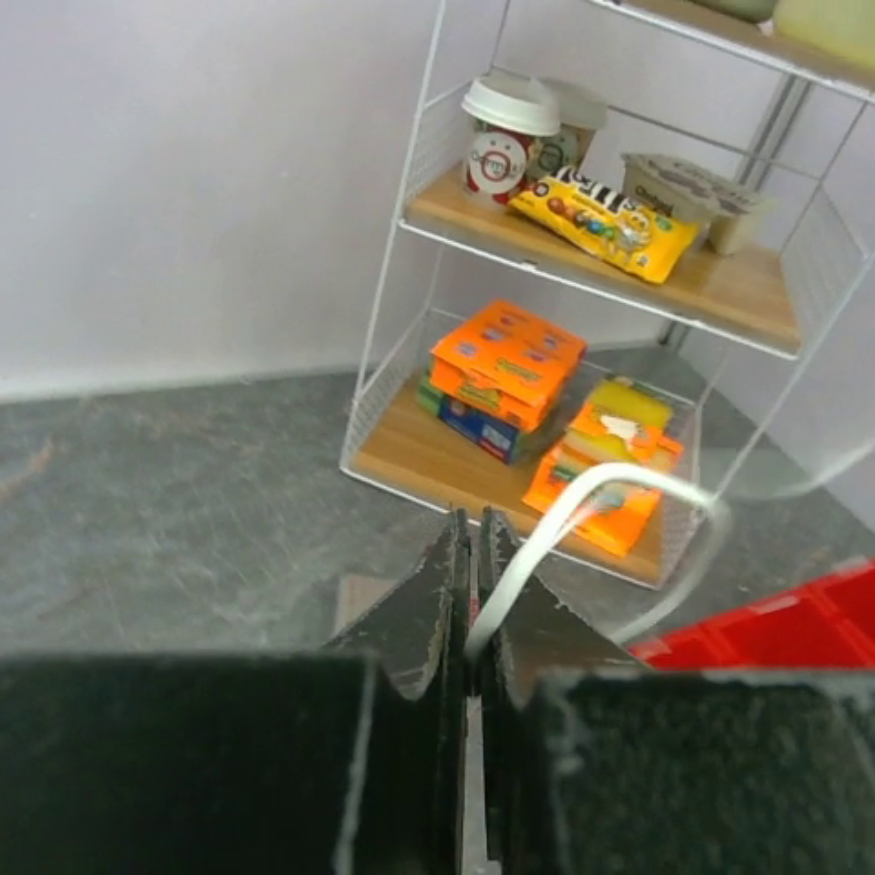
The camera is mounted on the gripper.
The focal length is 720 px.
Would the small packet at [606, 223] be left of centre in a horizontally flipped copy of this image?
Yes
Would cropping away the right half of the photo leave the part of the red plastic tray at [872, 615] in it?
No
